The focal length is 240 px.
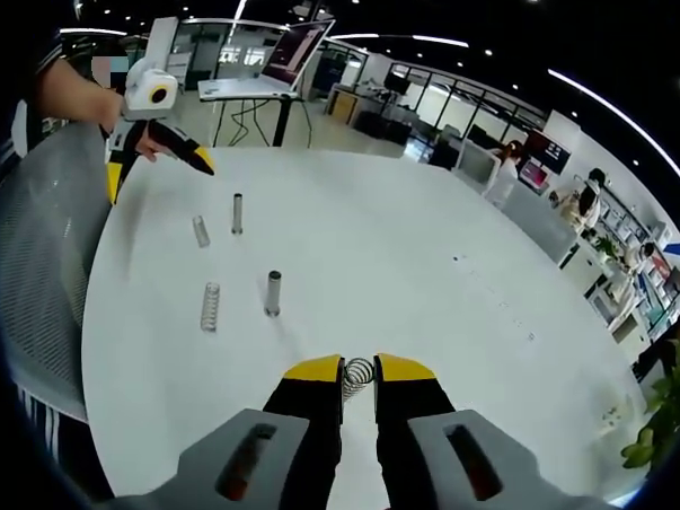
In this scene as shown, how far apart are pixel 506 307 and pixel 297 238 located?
0.387m

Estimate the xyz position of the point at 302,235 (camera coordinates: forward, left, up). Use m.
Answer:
(0.345, 0.054, 0.029)

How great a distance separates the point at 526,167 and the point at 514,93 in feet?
9.103

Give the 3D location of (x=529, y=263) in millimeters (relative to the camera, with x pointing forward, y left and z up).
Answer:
(546, -561, -26)

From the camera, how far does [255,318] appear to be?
8.86 inches

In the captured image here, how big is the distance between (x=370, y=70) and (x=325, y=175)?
5.908 meters

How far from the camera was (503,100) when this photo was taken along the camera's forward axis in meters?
3.487

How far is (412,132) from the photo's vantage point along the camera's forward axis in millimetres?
4677

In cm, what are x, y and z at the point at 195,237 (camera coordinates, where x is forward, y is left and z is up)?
(27.8, 19.4, 2.3)

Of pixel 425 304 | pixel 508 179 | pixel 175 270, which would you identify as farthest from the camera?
pixel 508 179

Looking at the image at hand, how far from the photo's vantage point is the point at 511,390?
22.1 centimetres

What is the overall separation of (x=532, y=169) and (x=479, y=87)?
301.9 cm

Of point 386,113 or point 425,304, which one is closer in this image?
point 425,304

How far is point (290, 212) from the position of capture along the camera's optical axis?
37.8 cm

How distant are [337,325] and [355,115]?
5165 millimetres

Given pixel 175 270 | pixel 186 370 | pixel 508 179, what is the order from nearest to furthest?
pixel 186 370 < pixel 175 270 < pixel 508 179

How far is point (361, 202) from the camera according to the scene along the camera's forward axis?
476mm

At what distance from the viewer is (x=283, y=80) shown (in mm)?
539

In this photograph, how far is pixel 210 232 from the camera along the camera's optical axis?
294 millimetres

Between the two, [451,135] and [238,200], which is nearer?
[238,200]

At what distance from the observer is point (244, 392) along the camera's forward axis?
0.548 feet

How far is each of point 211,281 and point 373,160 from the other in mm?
650

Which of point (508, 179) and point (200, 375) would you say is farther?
point (508, 179)
